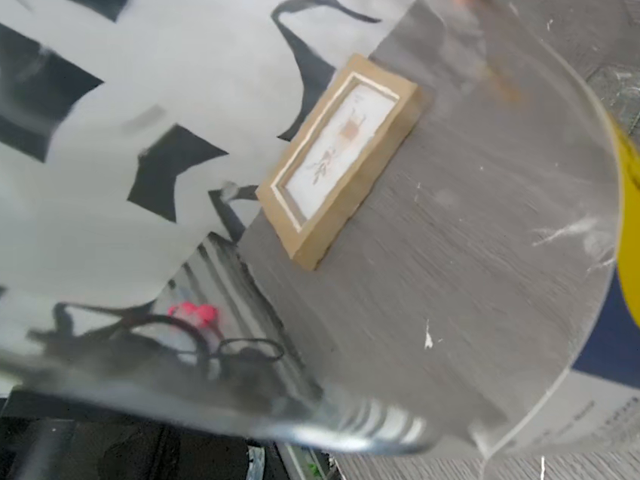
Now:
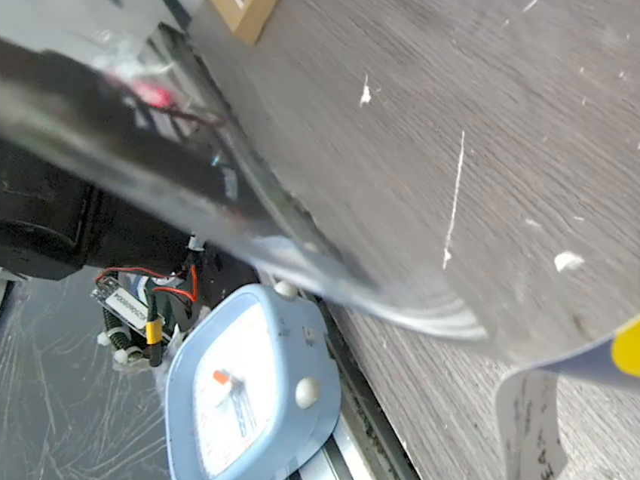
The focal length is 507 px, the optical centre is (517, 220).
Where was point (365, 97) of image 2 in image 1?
[433, 350]
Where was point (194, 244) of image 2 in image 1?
out of view
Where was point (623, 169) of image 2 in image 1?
out of view
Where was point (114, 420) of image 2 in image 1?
out of view
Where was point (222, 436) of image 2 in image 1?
out of view
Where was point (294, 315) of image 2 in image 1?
out of view
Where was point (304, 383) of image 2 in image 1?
out of view
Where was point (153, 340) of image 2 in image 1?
out of view
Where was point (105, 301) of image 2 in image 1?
out of view
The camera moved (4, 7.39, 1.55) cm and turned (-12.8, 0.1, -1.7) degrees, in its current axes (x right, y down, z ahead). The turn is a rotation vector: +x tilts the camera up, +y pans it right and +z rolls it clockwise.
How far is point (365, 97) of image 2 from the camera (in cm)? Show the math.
Match in image 1: (433, 350)
Lens distortion: small, but non-square pixels can throw off triangulation
Depth ≈ 32.0 cm
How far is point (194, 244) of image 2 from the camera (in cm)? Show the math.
Match in image 1: out of view, so can't triangulate
Depth ≈ 36.1 cm
